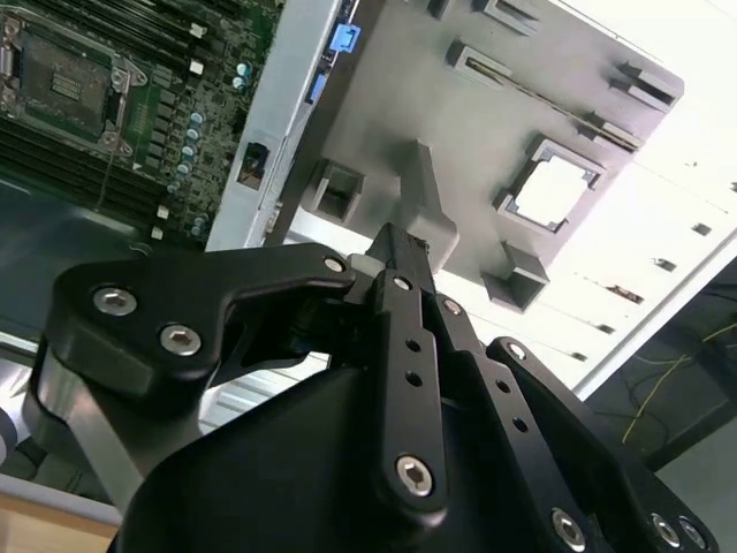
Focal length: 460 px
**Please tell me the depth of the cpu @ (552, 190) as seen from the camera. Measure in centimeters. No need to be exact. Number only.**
34

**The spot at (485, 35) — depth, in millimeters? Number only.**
302

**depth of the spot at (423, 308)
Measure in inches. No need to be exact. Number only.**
5

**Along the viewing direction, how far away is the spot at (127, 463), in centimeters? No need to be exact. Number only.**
6

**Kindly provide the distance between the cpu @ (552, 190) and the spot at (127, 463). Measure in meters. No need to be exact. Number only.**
0.34

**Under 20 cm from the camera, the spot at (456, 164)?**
No.

